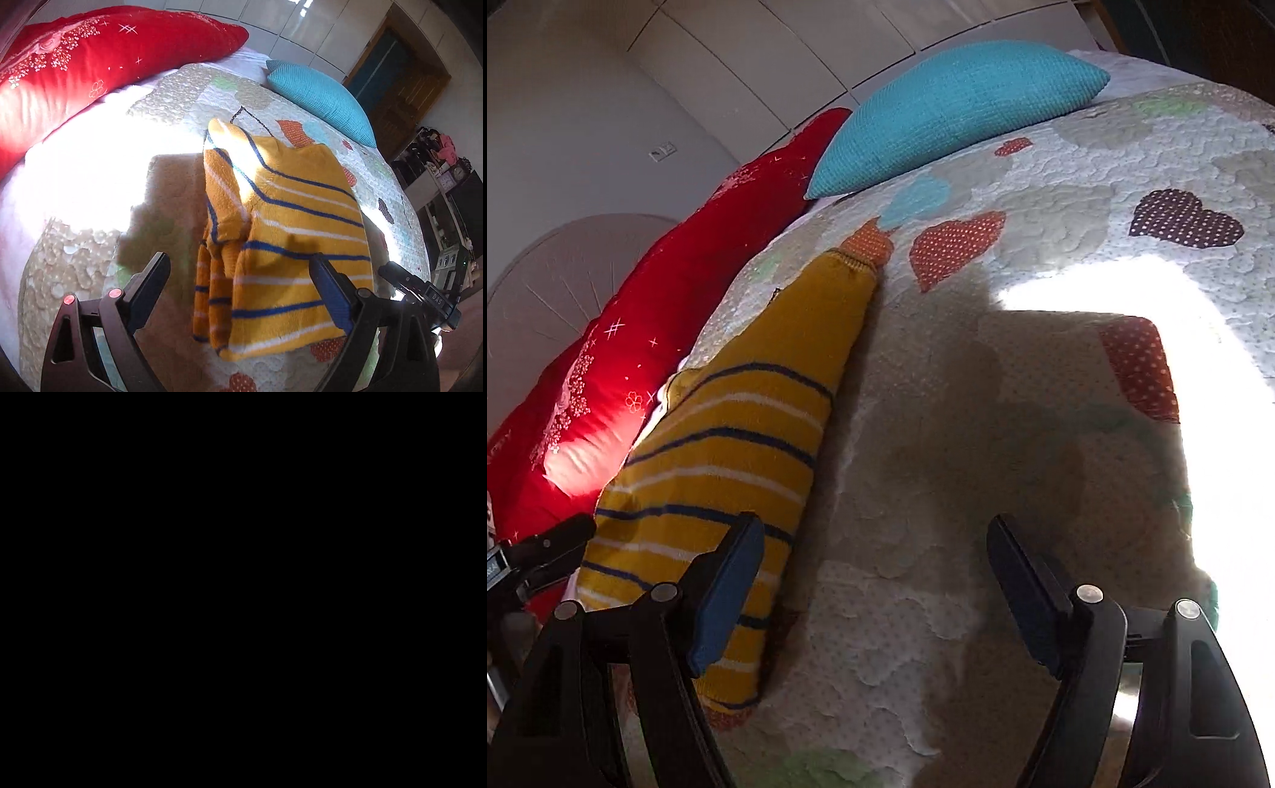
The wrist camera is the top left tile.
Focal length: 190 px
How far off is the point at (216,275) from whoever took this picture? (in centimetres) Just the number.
12.8
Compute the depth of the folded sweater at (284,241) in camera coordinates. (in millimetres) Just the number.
135
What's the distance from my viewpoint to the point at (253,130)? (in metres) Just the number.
0.332
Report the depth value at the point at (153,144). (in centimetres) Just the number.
21.8
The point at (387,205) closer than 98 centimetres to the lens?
Yes
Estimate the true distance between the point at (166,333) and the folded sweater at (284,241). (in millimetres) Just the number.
123
